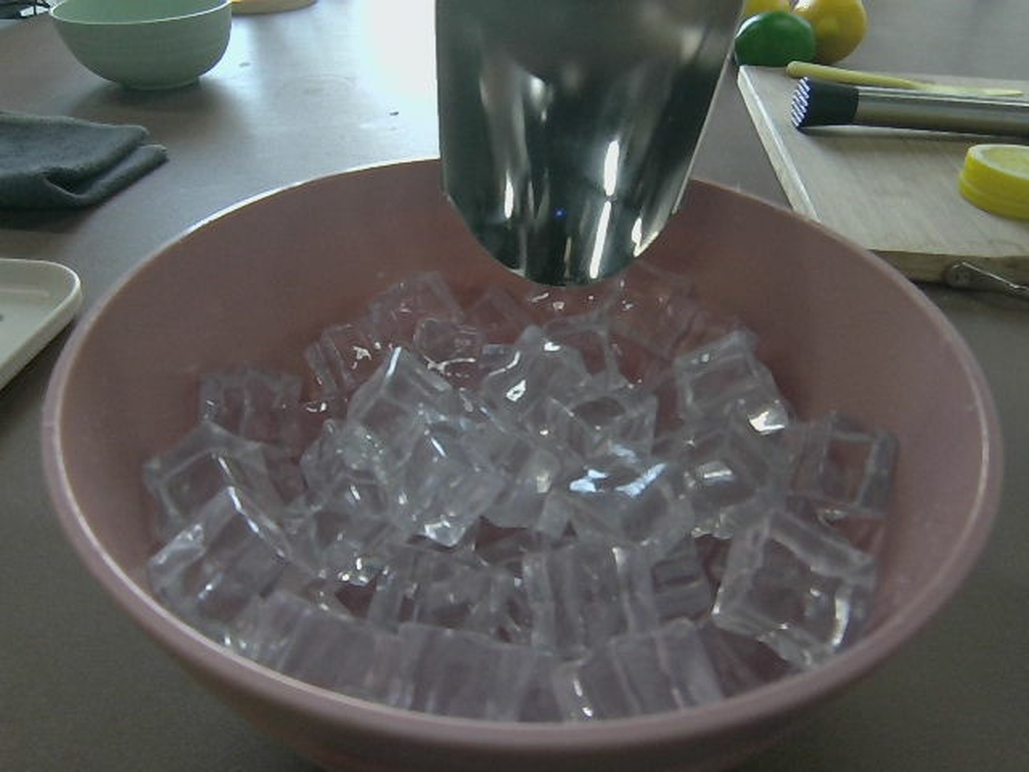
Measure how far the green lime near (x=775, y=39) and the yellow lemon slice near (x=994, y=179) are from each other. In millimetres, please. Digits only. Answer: 285
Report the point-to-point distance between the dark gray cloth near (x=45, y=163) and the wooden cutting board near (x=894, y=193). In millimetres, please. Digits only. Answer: 501
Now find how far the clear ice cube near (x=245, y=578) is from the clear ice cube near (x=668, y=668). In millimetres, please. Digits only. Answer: 90
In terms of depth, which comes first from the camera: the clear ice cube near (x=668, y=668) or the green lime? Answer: clear ice cube
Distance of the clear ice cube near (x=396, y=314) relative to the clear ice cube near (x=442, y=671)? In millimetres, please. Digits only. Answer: 140
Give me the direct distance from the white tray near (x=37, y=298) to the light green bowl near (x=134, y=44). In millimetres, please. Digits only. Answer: 304
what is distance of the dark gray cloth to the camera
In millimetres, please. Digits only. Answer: 446
